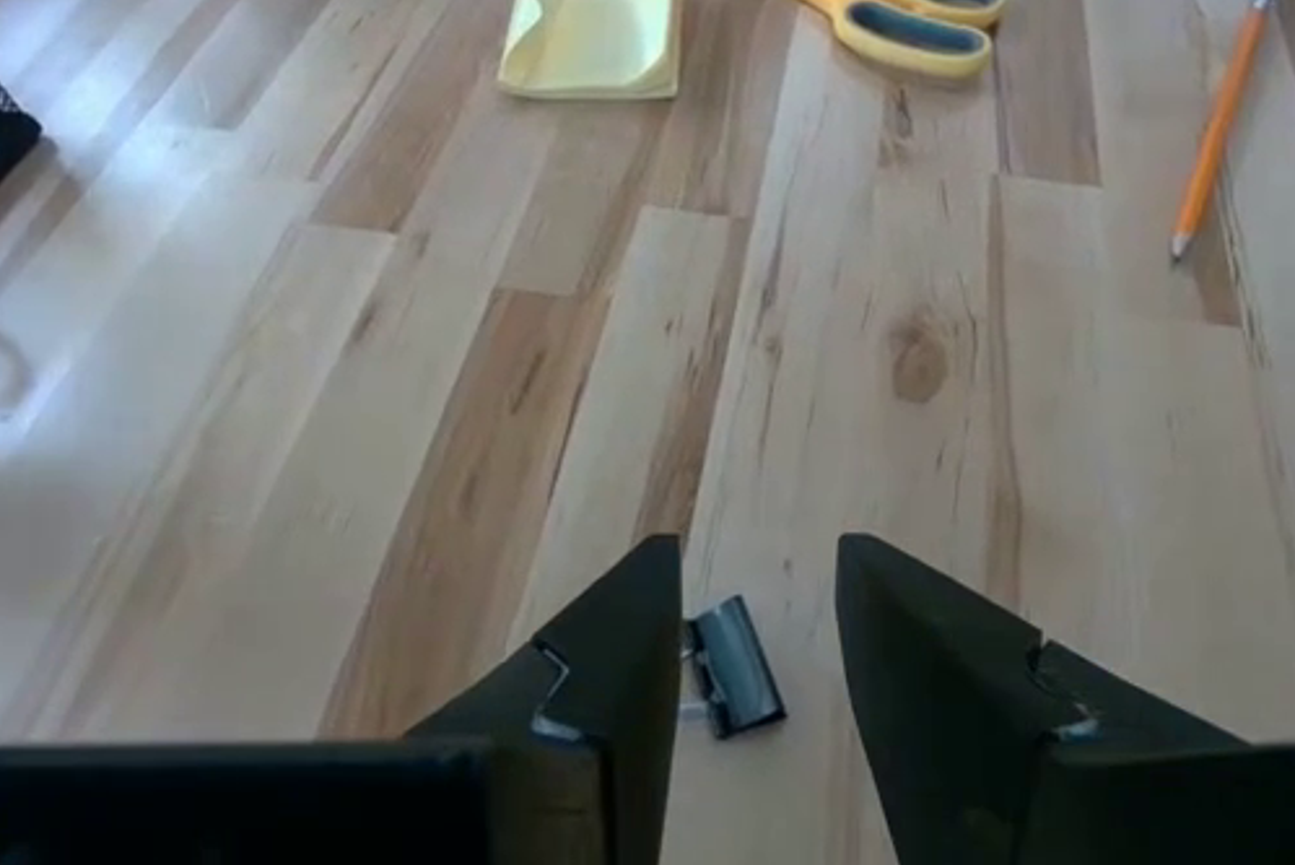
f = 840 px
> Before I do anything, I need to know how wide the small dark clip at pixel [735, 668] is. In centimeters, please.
2.0 cm
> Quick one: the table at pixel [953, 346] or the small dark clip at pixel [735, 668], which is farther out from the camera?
the table
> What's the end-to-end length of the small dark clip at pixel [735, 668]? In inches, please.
1.4 in
